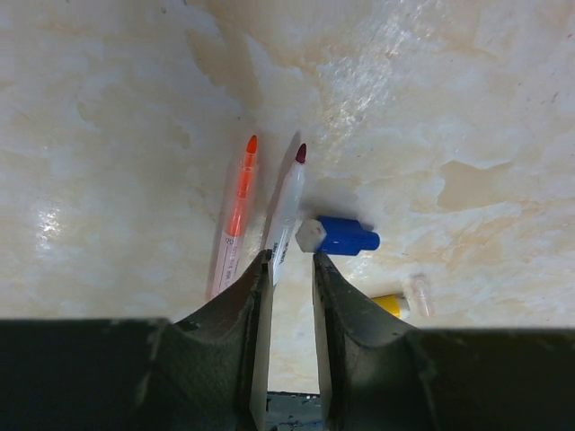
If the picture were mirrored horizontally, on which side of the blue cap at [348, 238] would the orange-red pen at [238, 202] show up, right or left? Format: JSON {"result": "right"}
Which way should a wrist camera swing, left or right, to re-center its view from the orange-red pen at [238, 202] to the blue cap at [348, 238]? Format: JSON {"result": "right"}
